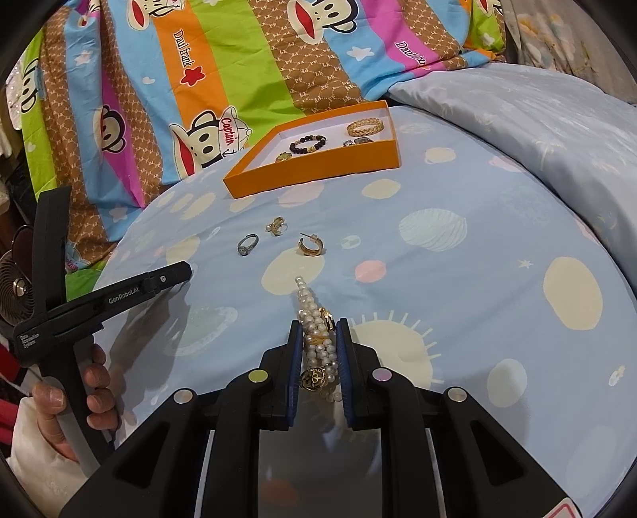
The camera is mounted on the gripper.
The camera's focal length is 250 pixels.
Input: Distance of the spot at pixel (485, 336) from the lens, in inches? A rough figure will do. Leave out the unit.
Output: 4
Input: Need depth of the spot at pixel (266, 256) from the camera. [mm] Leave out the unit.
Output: 195
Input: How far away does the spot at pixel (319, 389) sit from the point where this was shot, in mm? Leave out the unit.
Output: 109
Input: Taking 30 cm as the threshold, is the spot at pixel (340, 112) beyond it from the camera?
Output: Yes.
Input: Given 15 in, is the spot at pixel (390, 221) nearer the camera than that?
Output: Yes.
